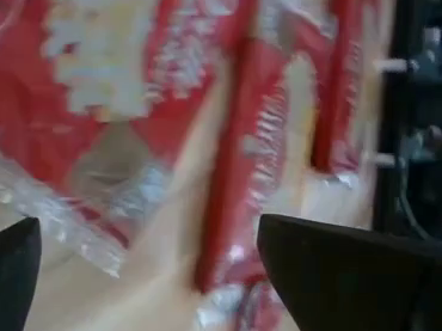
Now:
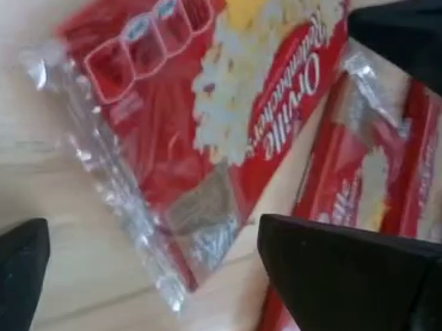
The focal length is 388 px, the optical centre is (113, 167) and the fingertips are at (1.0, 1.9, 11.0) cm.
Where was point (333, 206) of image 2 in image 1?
[258, 125]
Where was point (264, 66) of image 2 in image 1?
[146, 2]
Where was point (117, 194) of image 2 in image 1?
[1, 183]
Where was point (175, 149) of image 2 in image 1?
[49, 122]
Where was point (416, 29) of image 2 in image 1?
out of view
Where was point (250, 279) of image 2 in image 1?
[185, 214]
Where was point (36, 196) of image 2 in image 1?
out of view
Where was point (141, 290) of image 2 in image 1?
[61, 260]
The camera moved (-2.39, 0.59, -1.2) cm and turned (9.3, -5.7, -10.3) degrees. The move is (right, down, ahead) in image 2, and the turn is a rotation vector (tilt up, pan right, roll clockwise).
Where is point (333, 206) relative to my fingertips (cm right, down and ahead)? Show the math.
Match in image 1: (258, 125)
Lens distortion: small, but the point shifts too little to triangulate reliably
Estimated depth ≈ 22.2 cm
Right of the camera = (x - centre x) * depth / focal length = (333 - 113) * 22.2 / 388 = 12.6 cm
Down from the camera = (y - centre y) * depth / focal length = (206 - 167) * 22.2 / 388 = 2.2 cm
Offset = (right, down, depth) - fingertips = (12.6, 2.2, 22.2) - (1.0, 1.9, 11.0) = (11.6, 0.3, 11.2) cm
If I closed now, would that point be between the fingertips? no
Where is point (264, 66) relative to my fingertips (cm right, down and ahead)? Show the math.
Match in image 1: (146, 2)
Lens distortion: small
Corrected for the turn = (146, 2) rotated by (-9.3, 5.7, 10.3) degrees = (205, 81)
Shift in x = 205 - 264 = -59 px
Pixels from centre = 205 - 113 = 92 px
Depth = (focal length * move right - pixels from centre * move ahead) / shift = (388 * (-2.39) - 92 * (-1.2)) / (-59) = (-927.32 - (-110.4)) / (-59) = -816.92 / (-59) = 13.8 cm
Right of the camera = (x - centre x) * depth / focal length = (264 - 113) * 13.8 / 388 = 5.4 cm
Down from the camera = (y - centre y) * depth / focal length = (66 - 167) * 13.8 / 388 = -3.6 cm
Offset = (right, down, depth) - fingertips = (5.4, -3.6, 13.8) - (1.0, 1.9, 11.0) = (4.4, -5.5, 2.8) cm
If I closed now, would that point be between the fingertips? no
